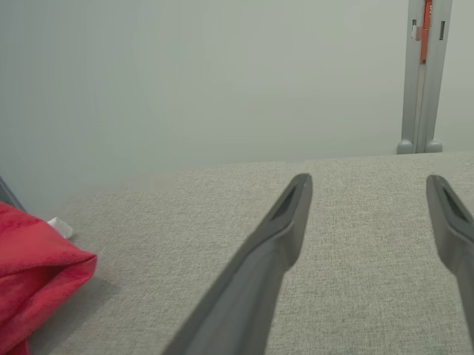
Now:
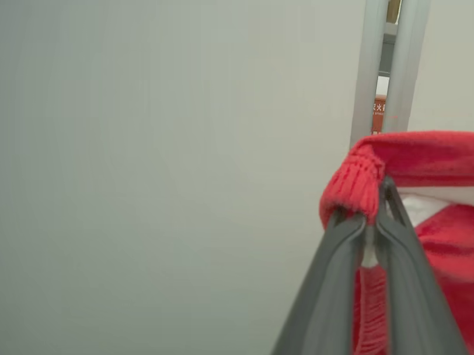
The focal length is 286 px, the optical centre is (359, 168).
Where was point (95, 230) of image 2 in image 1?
[228, 67]
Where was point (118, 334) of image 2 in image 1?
[252, 151]
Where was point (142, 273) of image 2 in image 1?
[262, 100]
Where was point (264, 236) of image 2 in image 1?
[342, 63]
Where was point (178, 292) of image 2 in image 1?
[287, 115]
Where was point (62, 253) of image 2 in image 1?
[210, 88]
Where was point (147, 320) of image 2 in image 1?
[270, 139]
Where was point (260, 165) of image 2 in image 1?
[333, 0]
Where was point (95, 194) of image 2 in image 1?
[225, 38]
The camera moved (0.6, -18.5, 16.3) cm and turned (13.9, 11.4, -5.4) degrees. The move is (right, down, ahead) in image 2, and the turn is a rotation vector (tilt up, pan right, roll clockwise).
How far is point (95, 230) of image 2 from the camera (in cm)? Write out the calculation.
Match in image 1: (228, 67)
Lens distortion: too large to triangulate
Depth by eye ≈ 38.7 cm
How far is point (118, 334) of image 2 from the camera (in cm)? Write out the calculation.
Match in image 1: (252, 151)
Lens distortion: too large to triangulate
Depth by eye ≈ 44.4 cm
